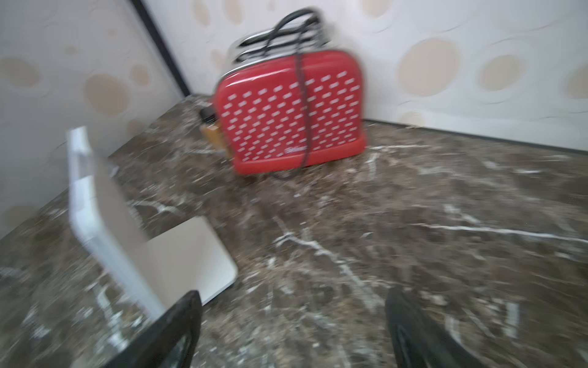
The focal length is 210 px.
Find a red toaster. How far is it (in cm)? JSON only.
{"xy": [293, 111], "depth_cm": 32.9}
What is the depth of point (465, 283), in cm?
25.9
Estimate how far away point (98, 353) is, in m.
0.28
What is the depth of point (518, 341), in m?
0.22
